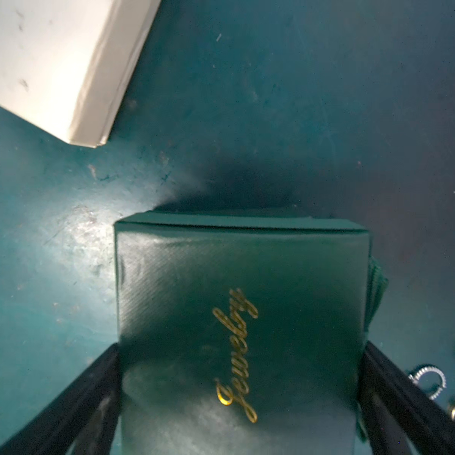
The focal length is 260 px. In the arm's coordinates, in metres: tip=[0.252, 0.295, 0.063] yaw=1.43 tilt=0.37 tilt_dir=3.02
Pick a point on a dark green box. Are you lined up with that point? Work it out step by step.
Dark green box: pixel (240, 300)
Going straight down, the gripper lands at: (246, 368)
Gap right in the picture: about -0.002 m
Gap up in the picture: about 0.028 m
Picture right, in the arm's axes = (cos(yaw), sin(yaw)) = (cos(1.43), sin(1.43)) = (0.140, 0.990)
Picture up, in the arm's axes = (-sin(yaw), cos(yaw)) = (-0.990, 0.140)
Move = gap right * picture right + gap up * picture up = -0.002 * (0.140, 0.990) + 0.028 * (-0.990, 0.140) = (-0.028, 0.002) m
Goal = tip + move = (0.252, 0.295) + (-0.028, 0.002) = (0.224, 0.297) m
Distance to move = sqrt((-0.028)^2 + 0.002^2) = 0.028 m
Lined up (within 0.02 m)? 0.028 >= 0.02, so no
